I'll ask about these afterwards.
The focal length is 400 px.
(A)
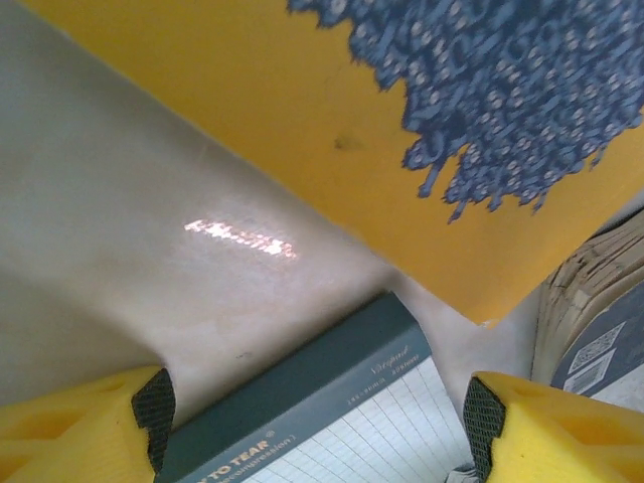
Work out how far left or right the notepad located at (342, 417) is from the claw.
right: 0.7 cm
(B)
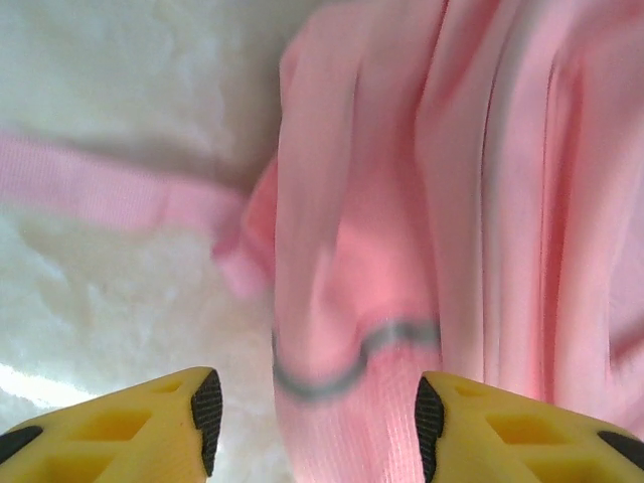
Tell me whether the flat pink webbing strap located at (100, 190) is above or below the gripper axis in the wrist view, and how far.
up: 2.1 cm
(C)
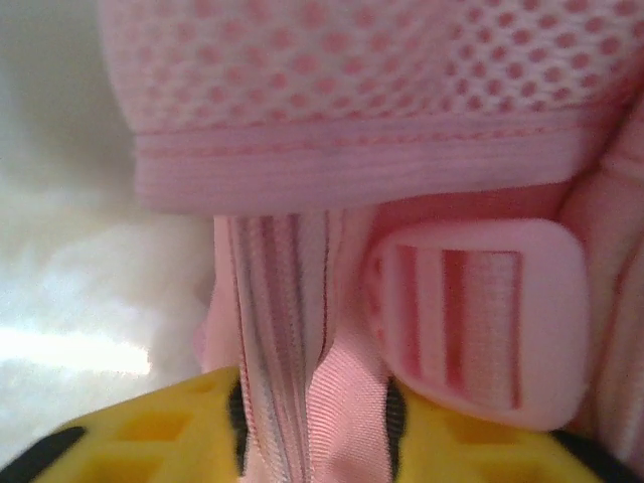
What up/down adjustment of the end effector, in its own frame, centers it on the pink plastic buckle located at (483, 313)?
up: 3.5 cm
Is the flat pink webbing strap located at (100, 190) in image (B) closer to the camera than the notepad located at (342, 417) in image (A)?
no
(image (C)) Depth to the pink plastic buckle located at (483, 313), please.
6.2 cm
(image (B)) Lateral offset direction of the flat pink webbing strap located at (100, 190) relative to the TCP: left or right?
left
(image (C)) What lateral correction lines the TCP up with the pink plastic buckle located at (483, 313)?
right: 2.6 cm
